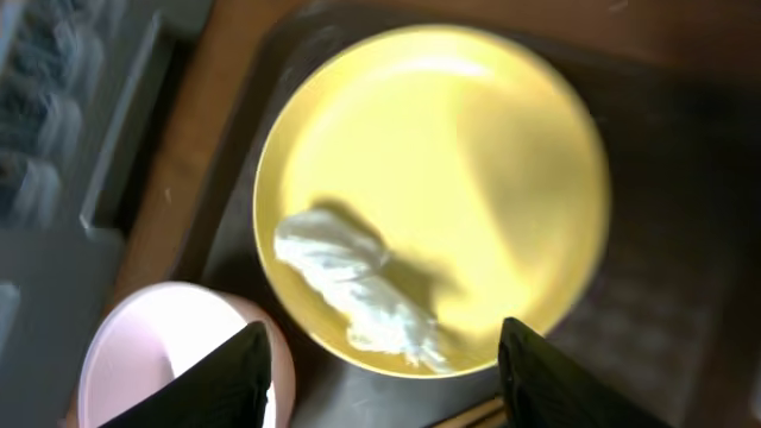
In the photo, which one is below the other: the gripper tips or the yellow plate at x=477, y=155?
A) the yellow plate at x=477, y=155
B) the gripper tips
B
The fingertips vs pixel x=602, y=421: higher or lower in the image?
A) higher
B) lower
A
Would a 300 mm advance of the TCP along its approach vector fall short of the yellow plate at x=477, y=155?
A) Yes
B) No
B
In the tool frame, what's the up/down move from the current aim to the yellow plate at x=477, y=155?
Up: 11 mm
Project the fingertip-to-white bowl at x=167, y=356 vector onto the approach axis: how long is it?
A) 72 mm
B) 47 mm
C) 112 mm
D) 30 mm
C
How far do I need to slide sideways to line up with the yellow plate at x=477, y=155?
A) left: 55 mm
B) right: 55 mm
B
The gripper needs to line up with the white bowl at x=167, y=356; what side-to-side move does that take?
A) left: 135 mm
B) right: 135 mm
A
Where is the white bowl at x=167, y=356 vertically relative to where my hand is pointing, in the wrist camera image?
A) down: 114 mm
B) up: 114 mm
A
